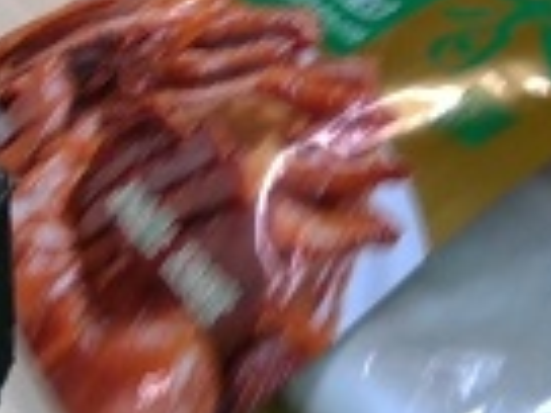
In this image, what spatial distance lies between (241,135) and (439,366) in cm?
6.9

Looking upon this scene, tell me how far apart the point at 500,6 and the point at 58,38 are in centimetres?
12.3

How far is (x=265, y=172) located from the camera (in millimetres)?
183

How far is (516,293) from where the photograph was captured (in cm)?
15.8

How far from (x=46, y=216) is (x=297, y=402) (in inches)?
3.03

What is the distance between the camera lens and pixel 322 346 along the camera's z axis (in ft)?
0.518

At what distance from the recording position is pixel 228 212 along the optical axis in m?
0.179

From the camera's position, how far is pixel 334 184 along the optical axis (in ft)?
0.588

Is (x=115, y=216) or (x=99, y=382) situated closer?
(x=99, y=382)

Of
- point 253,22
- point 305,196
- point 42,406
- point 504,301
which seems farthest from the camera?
point 253,22

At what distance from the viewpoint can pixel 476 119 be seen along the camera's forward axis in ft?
0.595

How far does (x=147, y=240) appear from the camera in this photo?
7.10 inches

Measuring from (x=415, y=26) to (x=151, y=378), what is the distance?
10.2cm

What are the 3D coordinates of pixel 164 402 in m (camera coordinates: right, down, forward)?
(-0.020, 0.035, 0.158)

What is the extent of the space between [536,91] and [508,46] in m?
0.016

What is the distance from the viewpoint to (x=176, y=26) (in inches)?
9.32

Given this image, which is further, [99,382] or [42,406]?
[42,406]

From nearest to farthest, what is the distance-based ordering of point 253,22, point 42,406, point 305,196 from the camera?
point 305,196 → point 42,406 → point 253,22

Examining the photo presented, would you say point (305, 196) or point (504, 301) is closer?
point (504, 301)

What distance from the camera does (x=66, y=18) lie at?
0.864ft

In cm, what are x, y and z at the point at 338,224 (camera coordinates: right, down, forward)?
(1.2, 0.3, 17.3)

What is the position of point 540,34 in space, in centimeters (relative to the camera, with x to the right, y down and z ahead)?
(5.8, -3.8, 19.6)
